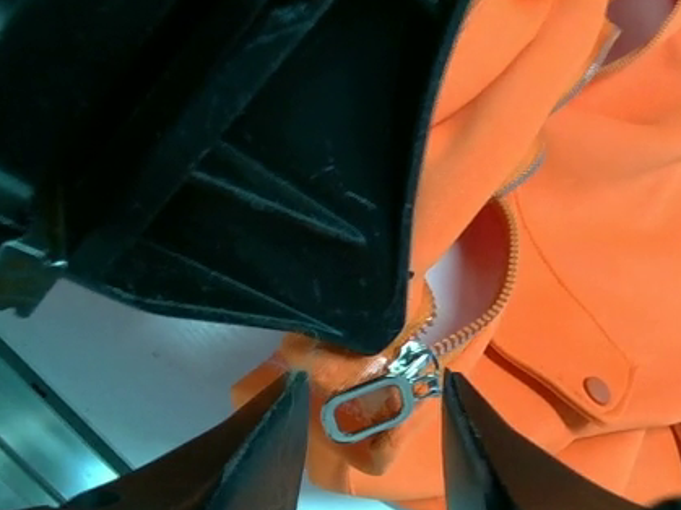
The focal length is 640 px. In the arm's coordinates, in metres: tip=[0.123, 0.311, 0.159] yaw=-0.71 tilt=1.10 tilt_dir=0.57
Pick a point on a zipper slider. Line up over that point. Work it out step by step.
Zipper slider: pixel (412, 376)
Going straight down, the gripper lands at: (362, 387)
Error right in the picture ~ 0.014 m
Error up in the picture ~ 0.003 m
Picture right, in the arm's axes = (cos(yaw), sin(yaw)) = (cos(-0.71), sin(-0.71)) = (0.758, -0.652)
Picture up, in the arm's axes = (-sin(yaw), cos(yaw)) = (0.652, 0.758)
Move = error right * picture right + error up * picture up = 0.014 * (0.758, -0.652) + 0.003 * (0.652, 0.758) = (0.013, -0.007) m
Goal = tip + move = (0.123, 0.311) + (0.013, -0.007) = (0.136, 0.304) m
Distance to move = sqrt(0.013**2 + (-0.007)**2) = 0.015 m
Lined up before moving (within 0.02 m)? 0.015 < 0.02, so yes
